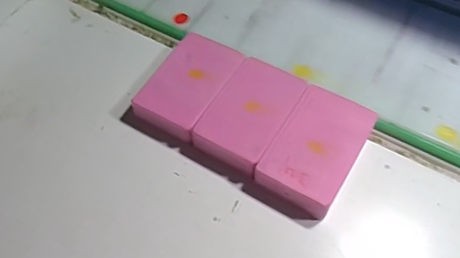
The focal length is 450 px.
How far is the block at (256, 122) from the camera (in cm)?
27.1
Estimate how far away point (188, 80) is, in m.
0.277
